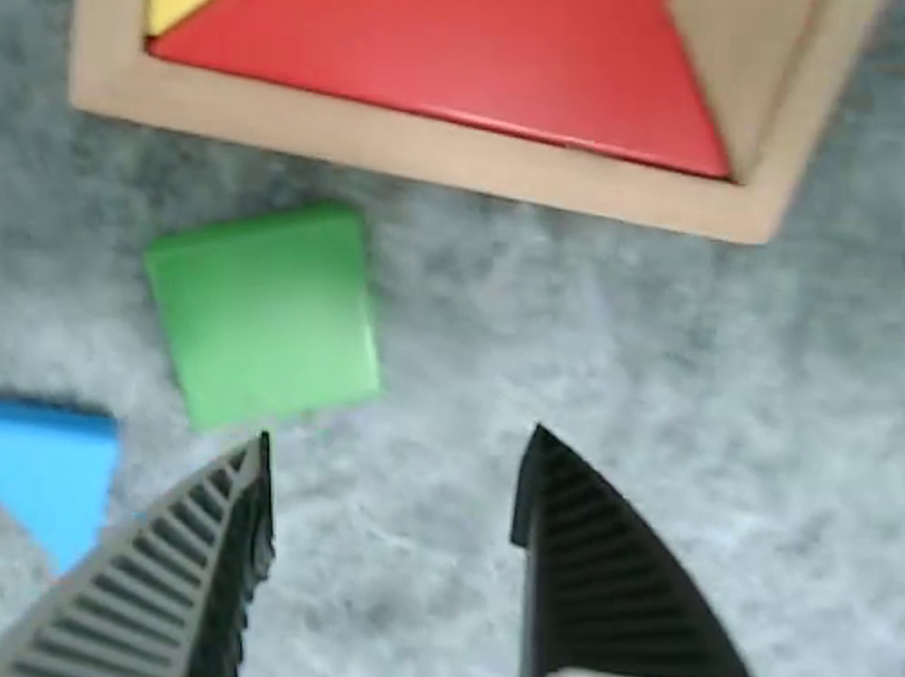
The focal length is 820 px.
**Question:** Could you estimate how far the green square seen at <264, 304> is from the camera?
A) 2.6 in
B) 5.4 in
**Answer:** B)

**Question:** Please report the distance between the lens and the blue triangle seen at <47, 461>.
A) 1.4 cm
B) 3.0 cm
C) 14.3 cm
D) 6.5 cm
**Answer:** C)

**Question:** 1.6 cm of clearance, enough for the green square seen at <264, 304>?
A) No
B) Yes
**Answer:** A)

